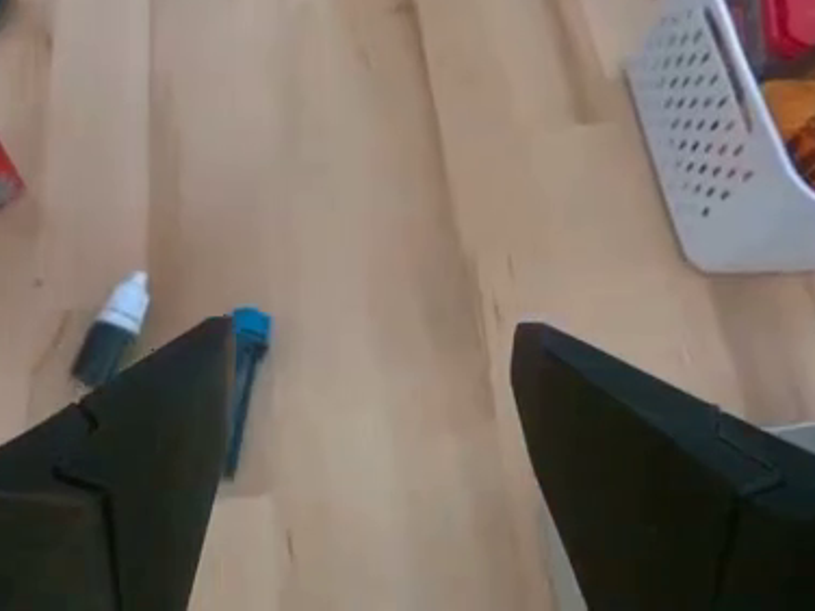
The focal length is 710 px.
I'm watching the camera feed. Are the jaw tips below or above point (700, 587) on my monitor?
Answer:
above
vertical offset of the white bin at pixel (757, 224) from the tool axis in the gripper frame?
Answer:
3.9 centimetres down
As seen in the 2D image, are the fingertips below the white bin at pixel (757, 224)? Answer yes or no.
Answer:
yes
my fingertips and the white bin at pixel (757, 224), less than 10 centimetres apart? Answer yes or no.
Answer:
no
